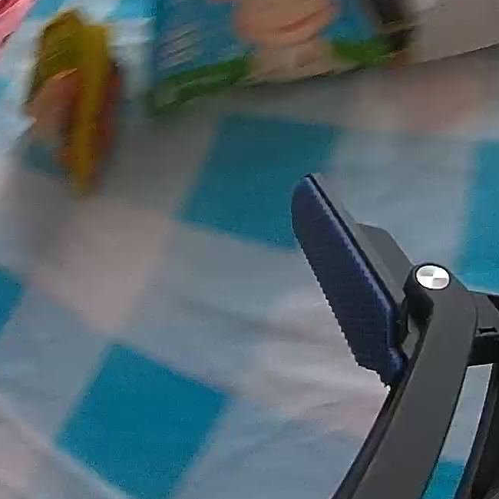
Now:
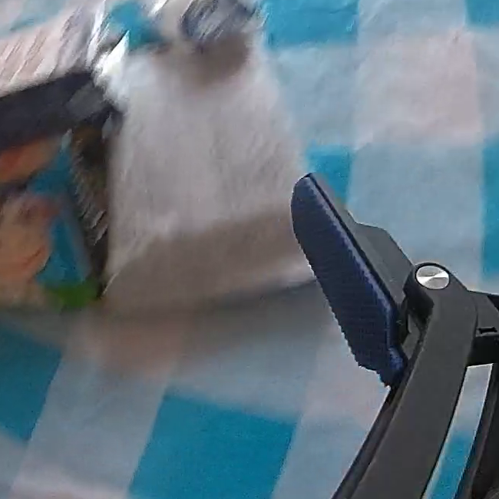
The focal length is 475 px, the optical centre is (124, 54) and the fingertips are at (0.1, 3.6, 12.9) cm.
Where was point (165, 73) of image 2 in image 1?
out of view
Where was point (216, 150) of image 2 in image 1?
out of view
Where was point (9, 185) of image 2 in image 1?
out of view
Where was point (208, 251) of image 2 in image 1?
out of view
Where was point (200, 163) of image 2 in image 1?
out of view
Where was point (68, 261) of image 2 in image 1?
[351, 18]
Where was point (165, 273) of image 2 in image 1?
[471, 12]
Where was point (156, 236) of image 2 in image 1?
out of view
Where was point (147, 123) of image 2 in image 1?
out of view
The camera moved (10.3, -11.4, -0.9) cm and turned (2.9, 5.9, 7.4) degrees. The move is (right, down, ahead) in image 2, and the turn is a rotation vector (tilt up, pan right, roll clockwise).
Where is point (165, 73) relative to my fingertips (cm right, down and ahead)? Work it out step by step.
Same point in image 1: out of view, so can't triangulate
Depth ~ 23.2 cm
Right of the camera = (x - centre x) * depth / focal length = (165 - 124) * 23.2 / 475 = 2.0 cm
Down from the camera = (y - centre y) * depth / focal length = (73 - 54) * 23.2 / 475 = 0.9 cm
Offset = (right, down, depth) - fingertips = (2.0, 0.9, 23.2) - (0.1, 3.6, 12.9) = (1.9, -2.7, 10.3) cm
Would the fingertips close on that exact spot? no
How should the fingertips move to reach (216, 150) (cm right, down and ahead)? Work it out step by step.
Same point in image 1: out of view, so can't triangulate
Depth ~ 19.3 cm
Right of the camera = (x - centre x) * depth / focal length = (216 - 124) * 19.3 / 475 = 3.7 cm
Down from the camera = (y - centre y) * depth / focal length = (150 - 54) * 19.3 / 475 = 3.9 cm
Offset = (right, down, depth) - fingertips = (3.7, 3.9, 19.3) - (0.1, 3.6, 12.9) = (3.6, 0.3, 6.4) cm
Would the fingertips close on that exact spot? no
